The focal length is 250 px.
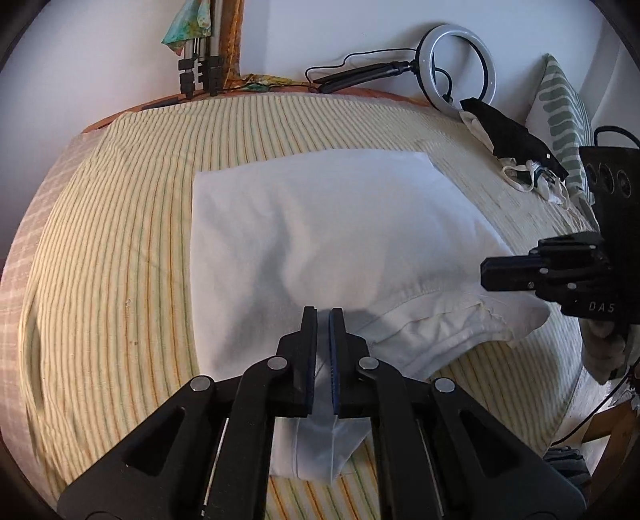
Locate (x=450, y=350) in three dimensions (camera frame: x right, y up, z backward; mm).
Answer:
(75, -56, -120)

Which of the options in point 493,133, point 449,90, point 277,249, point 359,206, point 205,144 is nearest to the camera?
point 277,249

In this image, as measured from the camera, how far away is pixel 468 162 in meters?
0.301

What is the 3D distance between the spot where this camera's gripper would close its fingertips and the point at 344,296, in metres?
0.018

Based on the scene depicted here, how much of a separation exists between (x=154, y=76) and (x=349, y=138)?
0.385 metres

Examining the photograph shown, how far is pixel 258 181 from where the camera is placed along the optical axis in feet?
0.554

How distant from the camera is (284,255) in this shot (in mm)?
138

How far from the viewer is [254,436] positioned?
0.148ft

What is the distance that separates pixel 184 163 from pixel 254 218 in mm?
124

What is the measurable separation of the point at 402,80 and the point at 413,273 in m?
0.511

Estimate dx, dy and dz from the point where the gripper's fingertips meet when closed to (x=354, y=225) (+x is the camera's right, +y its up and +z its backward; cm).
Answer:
(2.1, 5.2, -2.1)

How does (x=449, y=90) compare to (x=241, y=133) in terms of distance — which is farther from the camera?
(x=449, y=90)

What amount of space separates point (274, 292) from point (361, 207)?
0.262ft

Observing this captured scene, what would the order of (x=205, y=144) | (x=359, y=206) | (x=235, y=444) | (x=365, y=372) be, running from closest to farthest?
(x=235, y=444) < (x=365, y=372) < (x=359, y=206) < (x=205, y=144)

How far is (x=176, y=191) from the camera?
0.593 feet

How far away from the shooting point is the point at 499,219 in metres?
0.233

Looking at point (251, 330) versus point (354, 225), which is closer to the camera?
point (251, 330)

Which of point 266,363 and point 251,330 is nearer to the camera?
point 266,363

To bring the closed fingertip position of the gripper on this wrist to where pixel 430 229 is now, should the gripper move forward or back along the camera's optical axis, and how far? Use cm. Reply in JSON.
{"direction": "forward", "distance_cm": 2.9}

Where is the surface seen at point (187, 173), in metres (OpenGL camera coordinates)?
(-0.123, 0.074, -0.195)

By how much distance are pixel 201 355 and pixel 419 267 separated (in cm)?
13.2

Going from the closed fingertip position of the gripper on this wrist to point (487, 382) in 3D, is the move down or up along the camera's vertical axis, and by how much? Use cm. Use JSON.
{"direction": "down", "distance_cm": 5.4}

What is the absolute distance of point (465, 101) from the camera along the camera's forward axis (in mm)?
396

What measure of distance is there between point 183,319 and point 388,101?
474 millimetres

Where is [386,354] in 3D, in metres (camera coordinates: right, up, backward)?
(0.034, -0.051, -0.114)

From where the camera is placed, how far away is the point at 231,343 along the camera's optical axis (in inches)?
4.29

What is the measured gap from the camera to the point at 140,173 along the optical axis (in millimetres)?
188
